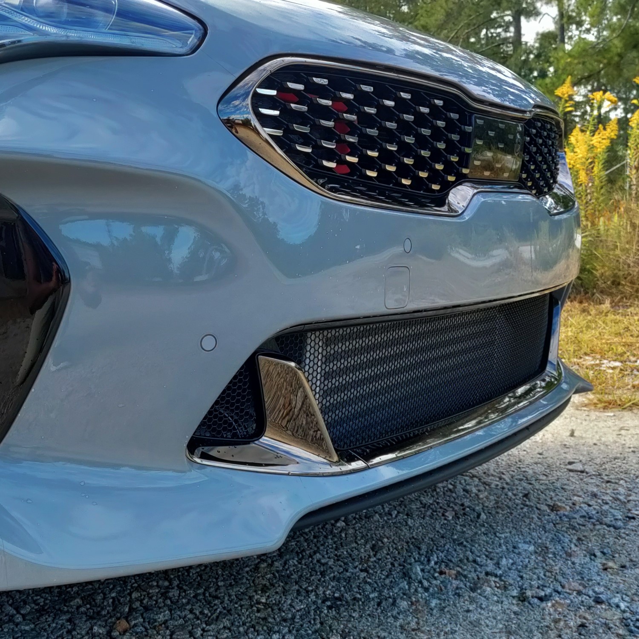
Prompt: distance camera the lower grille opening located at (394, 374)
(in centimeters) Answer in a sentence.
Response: Relative to the camera, the lower grille opening located at (394, 374) sits at a depth of 204.0 cm.

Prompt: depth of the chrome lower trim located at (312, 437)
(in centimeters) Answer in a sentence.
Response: The distance from the camera to the chrome lower trim located at (312, 437) is 183.0 cm.

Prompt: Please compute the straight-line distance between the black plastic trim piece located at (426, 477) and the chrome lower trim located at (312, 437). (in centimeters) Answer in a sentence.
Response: The distance from the black plastic trim piece located at (426, 477) to the chrome lower trim located at (312, 437) is 27.4 cm.

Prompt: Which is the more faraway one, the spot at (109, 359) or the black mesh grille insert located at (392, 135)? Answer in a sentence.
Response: Of the spot at (109, 359) and the black mesh grille insert located at (392, 135), the one farther from the camera is the black mesh grille insert located at (392, 135).

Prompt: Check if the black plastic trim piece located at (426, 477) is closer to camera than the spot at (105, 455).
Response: no

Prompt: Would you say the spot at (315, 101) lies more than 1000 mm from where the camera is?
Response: yes

